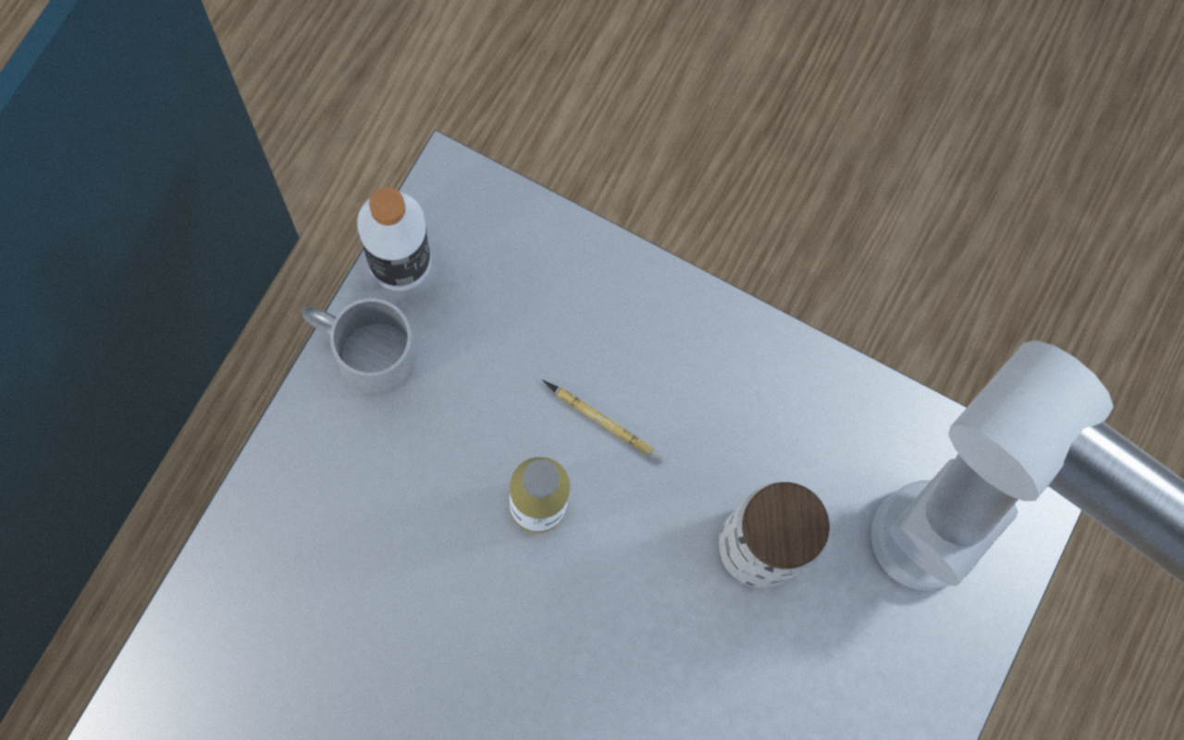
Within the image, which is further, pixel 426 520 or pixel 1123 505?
pixel 426 520

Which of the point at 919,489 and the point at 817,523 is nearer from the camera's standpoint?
the point at 817,523

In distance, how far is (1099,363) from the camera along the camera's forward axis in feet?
7.43

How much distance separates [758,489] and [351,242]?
1.10 meters

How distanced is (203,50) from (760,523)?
0.77 m

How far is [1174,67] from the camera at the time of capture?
2.38 m

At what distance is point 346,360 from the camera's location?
1.44m

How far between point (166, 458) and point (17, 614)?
0.33 metres

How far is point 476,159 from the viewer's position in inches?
58.75

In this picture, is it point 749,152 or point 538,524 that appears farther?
point 749,152

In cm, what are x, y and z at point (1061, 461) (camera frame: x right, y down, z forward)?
(31.0, 6.0, 102.2)

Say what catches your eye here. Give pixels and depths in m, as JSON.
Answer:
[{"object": "jar", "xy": [774, 535], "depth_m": 1.277}, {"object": "bottle", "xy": [538, 494], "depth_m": 1.267}]

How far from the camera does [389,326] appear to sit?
1.45 meters

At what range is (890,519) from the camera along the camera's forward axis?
1.40 m

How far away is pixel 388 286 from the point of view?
1.45 m

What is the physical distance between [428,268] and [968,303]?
1081 mm

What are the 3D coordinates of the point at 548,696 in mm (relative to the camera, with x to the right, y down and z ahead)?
(-38, 291, 1376)

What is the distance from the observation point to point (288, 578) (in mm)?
1389
